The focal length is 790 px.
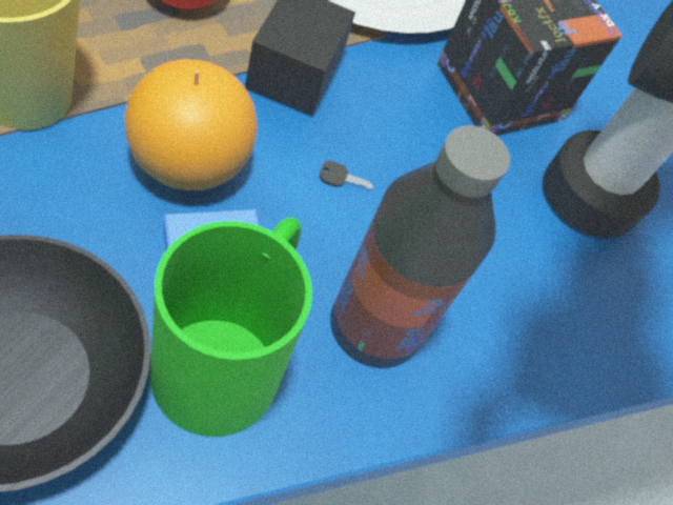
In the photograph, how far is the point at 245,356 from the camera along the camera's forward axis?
1.129 ft

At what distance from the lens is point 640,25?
706 mm

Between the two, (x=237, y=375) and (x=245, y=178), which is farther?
(x=245, y=178)

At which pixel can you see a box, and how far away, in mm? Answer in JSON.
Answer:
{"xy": [525, 59], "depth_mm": 525}

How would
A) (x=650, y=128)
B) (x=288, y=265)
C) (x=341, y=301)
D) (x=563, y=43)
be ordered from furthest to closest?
(x=563, y=43), (x=650, y=128), (x=341, y=301), (x=288, y=265)

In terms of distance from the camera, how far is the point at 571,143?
559mm

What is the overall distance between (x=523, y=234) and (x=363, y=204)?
0.379 feet

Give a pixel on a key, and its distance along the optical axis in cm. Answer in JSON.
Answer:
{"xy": [340, 176], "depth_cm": 53.9}

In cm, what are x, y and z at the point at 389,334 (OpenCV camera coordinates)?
(2.9, 4.5, 43.5)

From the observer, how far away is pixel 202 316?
17.87 inches

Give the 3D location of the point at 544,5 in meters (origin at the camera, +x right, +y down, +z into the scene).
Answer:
(0.143, -0.170, 0.542)

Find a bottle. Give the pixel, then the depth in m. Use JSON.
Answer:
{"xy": [420, 250], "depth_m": 0.371}

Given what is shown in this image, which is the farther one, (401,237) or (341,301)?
(341,301)

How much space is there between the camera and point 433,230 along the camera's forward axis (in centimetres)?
36.4

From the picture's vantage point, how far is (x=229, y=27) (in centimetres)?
59.0

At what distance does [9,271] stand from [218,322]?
118mm

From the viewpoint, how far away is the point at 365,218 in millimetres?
530

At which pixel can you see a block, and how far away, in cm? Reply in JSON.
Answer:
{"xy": [299, 51], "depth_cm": 52.9}

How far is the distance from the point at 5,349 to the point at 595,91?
486mm

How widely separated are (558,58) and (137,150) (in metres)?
0.287

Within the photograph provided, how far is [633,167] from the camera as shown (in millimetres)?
520
